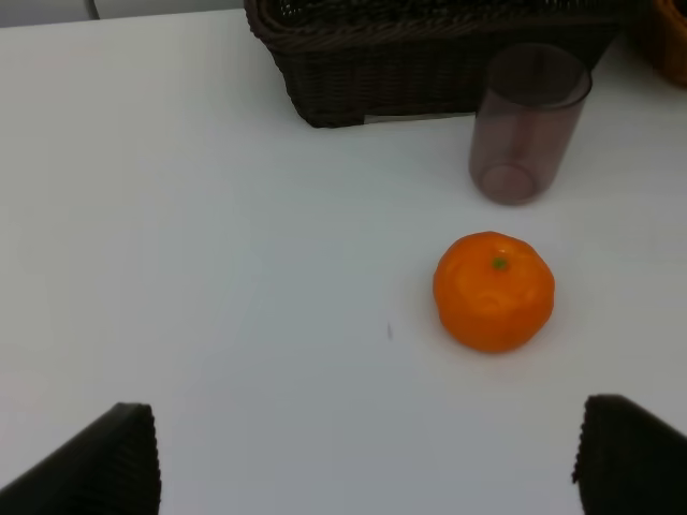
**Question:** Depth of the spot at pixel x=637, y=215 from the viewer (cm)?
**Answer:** 49.1

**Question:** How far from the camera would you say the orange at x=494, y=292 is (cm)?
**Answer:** 39.2

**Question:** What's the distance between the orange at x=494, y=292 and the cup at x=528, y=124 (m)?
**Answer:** 0.119

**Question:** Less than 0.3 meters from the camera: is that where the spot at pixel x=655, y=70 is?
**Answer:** no

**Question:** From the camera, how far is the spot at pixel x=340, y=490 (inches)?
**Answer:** 14.8

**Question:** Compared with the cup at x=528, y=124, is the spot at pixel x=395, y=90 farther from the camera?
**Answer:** yes

